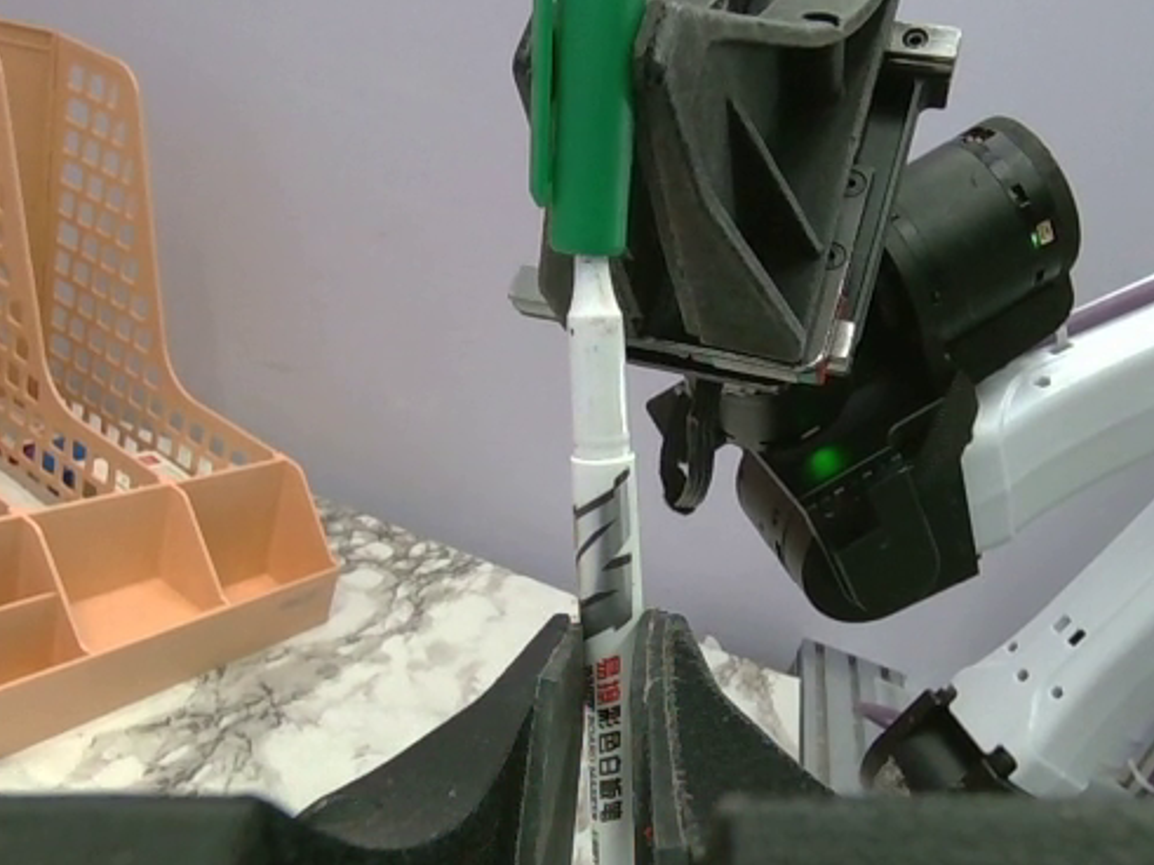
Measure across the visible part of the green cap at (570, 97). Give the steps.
Physical size ≈ 1.3 cm
Endpoints: (531, 96), (630, 100)
Apparent size = √((630 − 531)² + (100 − 96)²) = 99 px
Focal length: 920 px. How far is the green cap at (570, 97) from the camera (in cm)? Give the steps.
Distance = focal length × physical size ÷ apparent size = 920 × 1.3 ÷ 99 = 12.1 cm
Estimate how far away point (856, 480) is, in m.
0.30
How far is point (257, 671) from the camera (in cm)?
53.2
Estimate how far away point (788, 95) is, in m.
0.19
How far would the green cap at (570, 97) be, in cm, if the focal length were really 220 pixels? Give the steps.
Distance = focal length × physical size ÷ apparent size = 220 × 1.3 ÷ 99 = 2.9 cm
